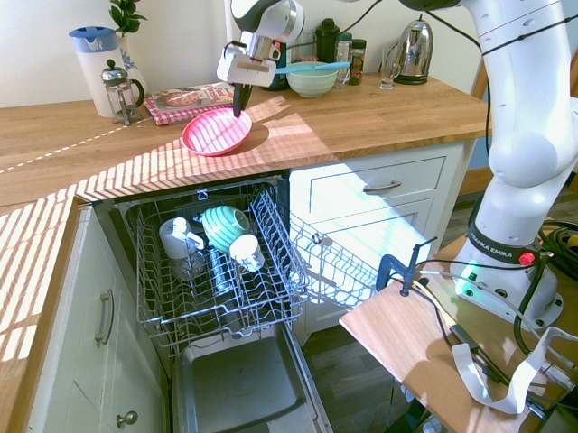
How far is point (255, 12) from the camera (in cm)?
75.3
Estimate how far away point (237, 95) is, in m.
0.986
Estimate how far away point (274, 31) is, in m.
0.816
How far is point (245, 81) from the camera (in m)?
0.957
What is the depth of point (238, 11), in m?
0.769
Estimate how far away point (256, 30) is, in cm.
79.8
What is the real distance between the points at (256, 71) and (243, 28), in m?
0.182
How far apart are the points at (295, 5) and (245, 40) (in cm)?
15.5
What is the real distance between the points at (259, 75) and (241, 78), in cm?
7.1
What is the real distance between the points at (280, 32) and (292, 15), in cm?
4.3
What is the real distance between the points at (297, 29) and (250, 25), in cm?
12.5
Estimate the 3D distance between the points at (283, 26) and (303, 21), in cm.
6.0
